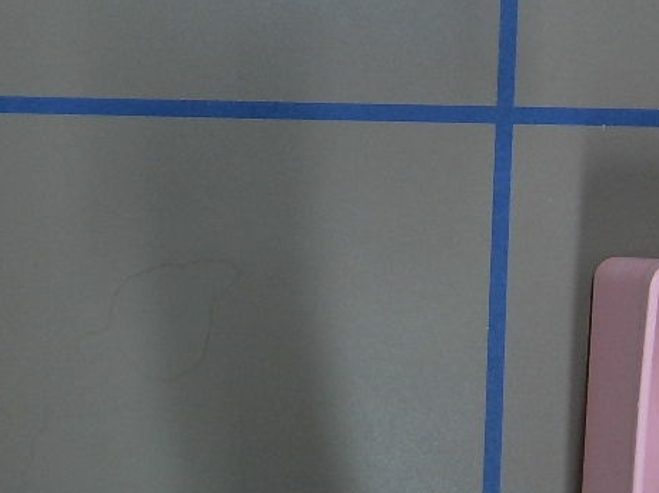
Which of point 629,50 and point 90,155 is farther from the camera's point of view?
point 90,155

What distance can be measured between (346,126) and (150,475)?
0.24 m

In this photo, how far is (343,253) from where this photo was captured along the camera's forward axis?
391 mm

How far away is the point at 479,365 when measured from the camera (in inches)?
15.36

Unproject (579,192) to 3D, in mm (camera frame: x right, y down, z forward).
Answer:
(145, -31, 378)

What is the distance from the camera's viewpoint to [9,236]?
15.97 inches

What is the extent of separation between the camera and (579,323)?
0.38 m

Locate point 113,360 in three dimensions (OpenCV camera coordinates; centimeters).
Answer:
(-13.0, 6.9, 40.7)

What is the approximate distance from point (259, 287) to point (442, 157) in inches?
5.22

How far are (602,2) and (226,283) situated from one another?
27.4cm

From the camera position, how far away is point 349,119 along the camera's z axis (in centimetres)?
38.5

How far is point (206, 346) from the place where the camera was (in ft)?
1.32

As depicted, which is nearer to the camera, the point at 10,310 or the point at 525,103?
the point at 525,103

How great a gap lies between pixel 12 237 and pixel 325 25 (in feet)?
0.75

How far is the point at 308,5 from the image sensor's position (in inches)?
15.03

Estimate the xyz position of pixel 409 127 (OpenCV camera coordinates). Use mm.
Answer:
(47, -70, 383)

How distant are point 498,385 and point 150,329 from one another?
0.686ft

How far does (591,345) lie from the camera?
0.38 m

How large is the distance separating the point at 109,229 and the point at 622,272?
28.9 cm

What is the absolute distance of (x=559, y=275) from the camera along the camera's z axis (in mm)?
383
